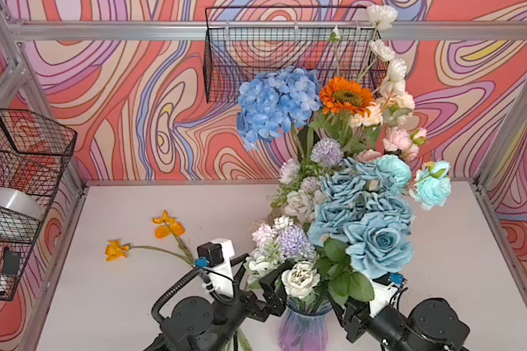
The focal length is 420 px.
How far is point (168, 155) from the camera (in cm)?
121.3
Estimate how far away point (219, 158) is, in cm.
122.3
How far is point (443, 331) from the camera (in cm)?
55.0
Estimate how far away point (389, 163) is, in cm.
72.9
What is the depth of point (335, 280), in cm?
65.5
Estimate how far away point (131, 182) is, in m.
1.28
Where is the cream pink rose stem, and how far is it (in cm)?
(397, 108), 85.5 cm
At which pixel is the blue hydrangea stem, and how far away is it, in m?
(268, 106), 0.726 m
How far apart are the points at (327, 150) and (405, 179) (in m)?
0.16
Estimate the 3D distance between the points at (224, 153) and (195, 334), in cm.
74.7
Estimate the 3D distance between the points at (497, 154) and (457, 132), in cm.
14.2
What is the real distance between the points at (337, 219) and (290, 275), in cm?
12.0
